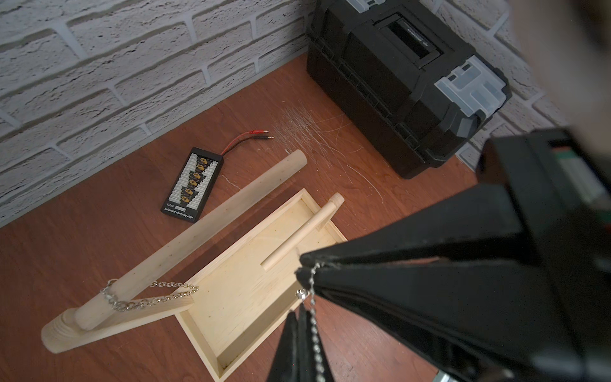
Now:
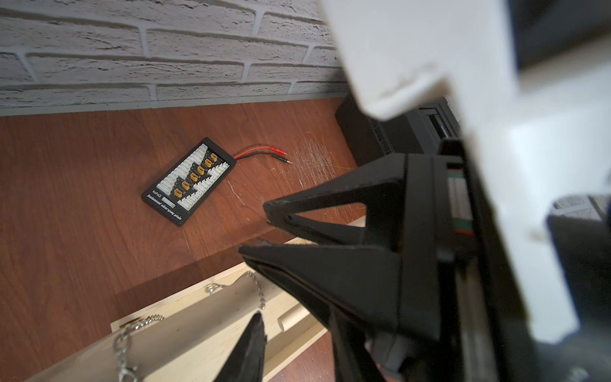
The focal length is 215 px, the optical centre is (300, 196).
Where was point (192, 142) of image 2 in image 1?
[185, 156]
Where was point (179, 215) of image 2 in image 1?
[191, 215]
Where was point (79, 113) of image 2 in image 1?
[105, 168]
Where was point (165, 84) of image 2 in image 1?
[151, 119]
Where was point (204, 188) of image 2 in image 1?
[203, 188]
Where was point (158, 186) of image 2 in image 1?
[170, 199]
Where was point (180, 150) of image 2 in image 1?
[178, 165]
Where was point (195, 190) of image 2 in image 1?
[197, 192]
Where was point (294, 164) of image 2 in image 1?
[276, 137]
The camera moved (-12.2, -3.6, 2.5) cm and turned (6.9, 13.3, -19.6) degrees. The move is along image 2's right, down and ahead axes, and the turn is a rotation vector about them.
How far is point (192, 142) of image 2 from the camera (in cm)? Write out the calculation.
In image 1: (185, 156)
Lens distortion: small
Without the rotation = (185, 156) rotated by (-6.9, -13.3, 19.6) degrees = (136, 128)
Shift in x = 136 − 192 = -56 px
Pixels from centre = 136 − 300 = -164 px
Depth = (focal length × move right − pixels from centre × move ahead) / shift = (215 × (-12.2) − (-164) × 2.5) / (-56) = (-2623 − (-410)) / (-56) = -2213 / (-56) = 39.5 cm
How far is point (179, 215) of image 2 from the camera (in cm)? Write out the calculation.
In image 1: (191, 215)
Lens distortion: small
Without the rotation = (191, 215) rotated by (-6.9, -13.3, 19.6) degrees = (113, 192)
Shift in x = 113 − 179 = -66 px
Pixels from centre = 113 − 300 = -187 px
Depth = (focal length × move right − pixels from centre × move ahead) / shift = (215 × (-12.2) − (-187) × 2.5) / (-66) = (-2623 − (-467.5)) / (-66) = -2155.5 / (-66) = 32.7 cm
